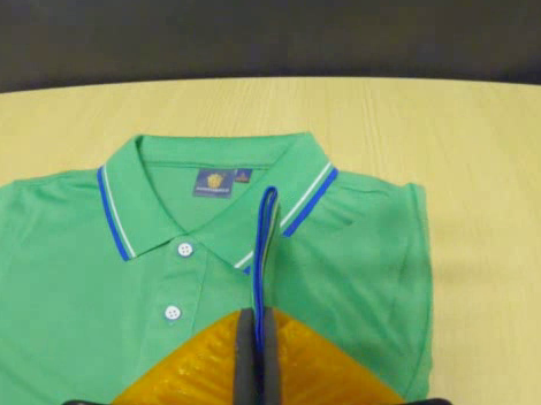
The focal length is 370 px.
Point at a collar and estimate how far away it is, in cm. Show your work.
Position in the image: (289, 160)
Edges: (104, 204), (317, 200)
Span in the image = sqrt((317 - 104)**2 + (204 - 200)**2) = 213 px
Physical span ~ 15.2 cm
Depth = focal length * physical span / span in the image = 370 * 15.2 / 213 = 26.4 cm
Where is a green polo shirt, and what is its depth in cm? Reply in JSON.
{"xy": [74, 273], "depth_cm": 21.3}
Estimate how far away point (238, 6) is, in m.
0.320
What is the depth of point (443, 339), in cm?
16.0
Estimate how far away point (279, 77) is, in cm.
37.9
